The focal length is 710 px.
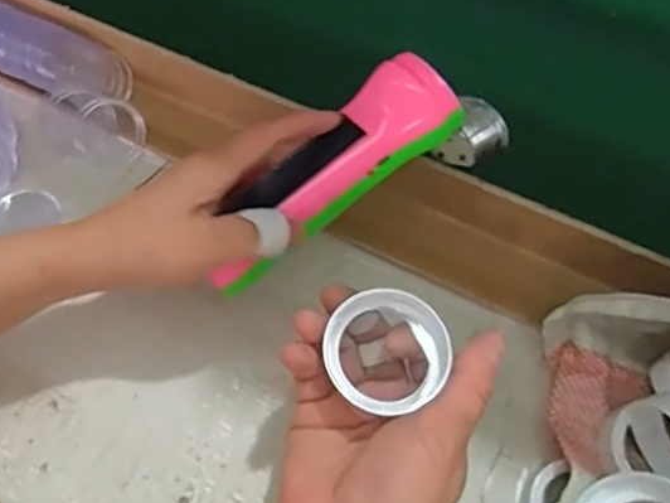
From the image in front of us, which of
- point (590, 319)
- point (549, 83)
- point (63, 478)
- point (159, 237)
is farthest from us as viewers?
point (549, 83)

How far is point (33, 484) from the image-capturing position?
1.251ft

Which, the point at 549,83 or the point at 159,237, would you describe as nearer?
the point at 159,237

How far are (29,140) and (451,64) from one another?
0.314m

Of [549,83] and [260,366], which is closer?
[260,366]

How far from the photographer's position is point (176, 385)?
41.4 centimetres

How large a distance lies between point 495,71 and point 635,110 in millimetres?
99

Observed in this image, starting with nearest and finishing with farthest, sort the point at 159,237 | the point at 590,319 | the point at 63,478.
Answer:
the point at 159,237, the point at 63,478, the point at 590,319

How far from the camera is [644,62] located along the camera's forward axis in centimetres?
57.7

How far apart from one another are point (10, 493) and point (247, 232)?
0.199 meters

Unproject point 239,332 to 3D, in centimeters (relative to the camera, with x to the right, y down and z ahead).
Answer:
(-5.8, 4.7, 42.7)

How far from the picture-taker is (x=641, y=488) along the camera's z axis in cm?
37.9

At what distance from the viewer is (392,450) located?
305mm

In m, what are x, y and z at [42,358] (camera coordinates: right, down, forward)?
(-0.176, 0.065, 0.412)

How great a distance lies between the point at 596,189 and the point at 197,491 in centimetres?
32.8

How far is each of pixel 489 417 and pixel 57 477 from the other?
0.240 meters

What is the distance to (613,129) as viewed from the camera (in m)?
0.549

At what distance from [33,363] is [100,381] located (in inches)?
1.71

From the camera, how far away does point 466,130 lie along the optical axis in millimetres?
430

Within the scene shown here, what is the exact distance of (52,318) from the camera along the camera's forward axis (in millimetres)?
419

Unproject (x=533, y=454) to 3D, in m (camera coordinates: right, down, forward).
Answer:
(0.100, 0.105, 0.420)

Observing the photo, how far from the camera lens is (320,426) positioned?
345mm

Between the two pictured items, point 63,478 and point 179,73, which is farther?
point 179,73
